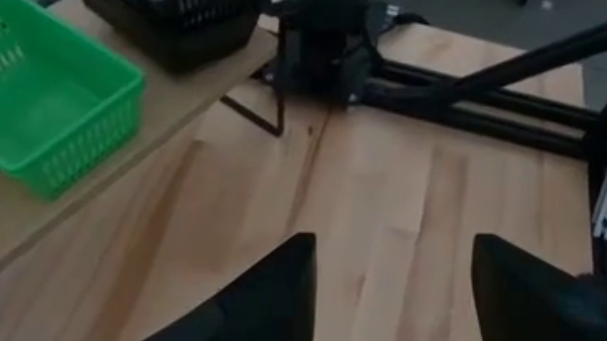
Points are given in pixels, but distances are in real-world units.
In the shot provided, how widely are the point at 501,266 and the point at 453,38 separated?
73.5 cm

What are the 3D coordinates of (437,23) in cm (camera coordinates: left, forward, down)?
(-54.6, 211.4, -59.6)

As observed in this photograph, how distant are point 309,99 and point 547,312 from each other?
618mm

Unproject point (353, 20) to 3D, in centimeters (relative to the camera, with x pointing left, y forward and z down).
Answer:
(-5.8, 60.3, -17.1)

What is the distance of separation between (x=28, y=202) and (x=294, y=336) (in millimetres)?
377

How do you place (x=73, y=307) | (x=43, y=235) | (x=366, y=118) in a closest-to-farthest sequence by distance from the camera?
(x=43, y=235) → (x=73, y=307) → (x=366, y=118)

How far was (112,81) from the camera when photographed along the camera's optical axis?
0.425 m

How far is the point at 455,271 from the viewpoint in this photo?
55.0 centimetres

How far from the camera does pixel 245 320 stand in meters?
0.069

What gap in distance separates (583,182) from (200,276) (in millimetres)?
463

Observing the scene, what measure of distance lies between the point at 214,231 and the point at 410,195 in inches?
8.71

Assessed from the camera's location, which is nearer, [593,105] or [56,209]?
[56,209]

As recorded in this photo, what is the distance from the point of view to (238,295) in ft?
0.253

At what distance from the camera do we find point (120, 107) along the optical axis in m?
0.398

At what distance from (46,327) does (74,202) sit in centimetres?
16.1

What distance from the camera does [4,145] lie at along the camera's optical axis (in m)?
0.439

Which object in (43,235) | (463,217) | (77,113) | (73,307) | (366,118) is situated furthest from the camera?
(366,118)

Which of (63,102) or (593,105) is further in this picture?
(593,105)

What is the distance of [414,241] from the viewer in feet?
1.860

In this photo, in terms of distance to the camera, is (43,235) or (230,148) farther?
(230,148)

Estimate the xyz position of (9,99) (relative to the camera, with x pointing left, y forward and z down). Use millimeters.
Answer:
(244, 466, -60)

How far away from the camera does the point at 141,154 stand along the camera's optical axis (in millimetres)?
440

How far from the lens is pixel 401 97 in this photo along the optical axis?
0.661m
